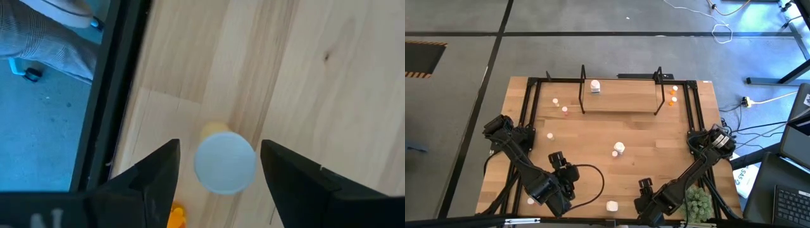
Which one is closer to the lens, the point at (343, 109) or the white cap at (225, 161), in this image?
The white cap at (225, 161).
Estimate how far from the lens the point at (270, 175) is.
9.4 cm.
depth from camera for the point at (90, 131)
14.7 cm.
